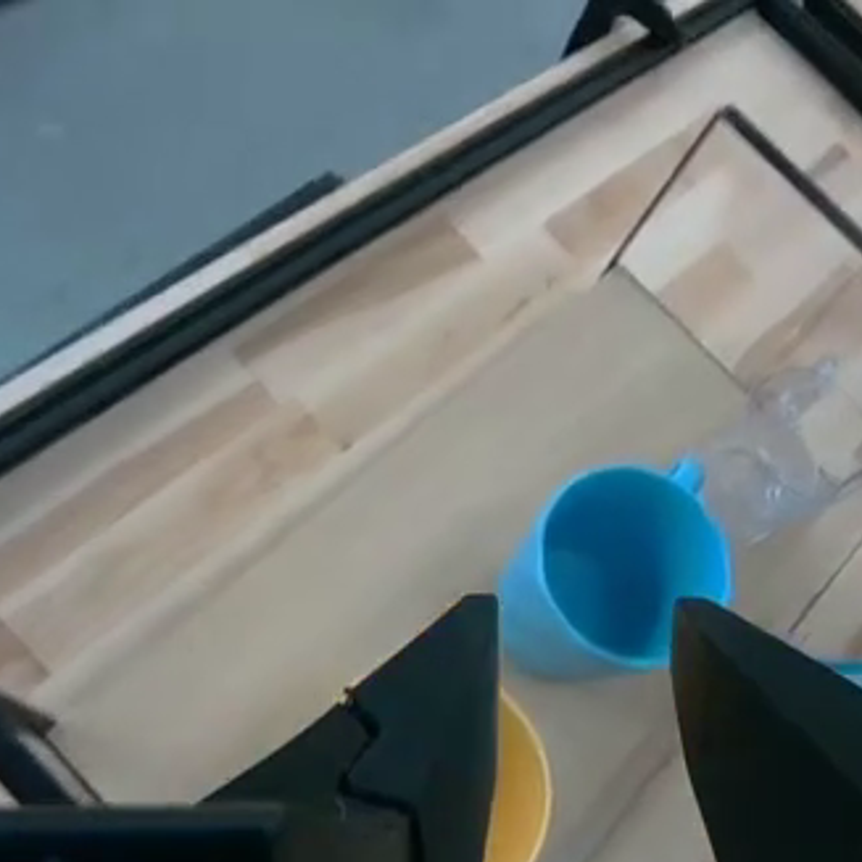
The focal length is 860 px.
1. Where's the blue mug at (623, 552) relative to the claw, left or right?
Right.
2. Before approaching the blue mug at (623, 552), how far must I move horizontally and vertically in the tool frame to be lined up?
Right 45 millimeters, then down 122 millimeters.
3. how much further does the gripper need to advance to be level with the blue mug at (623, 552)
292 millimeters.
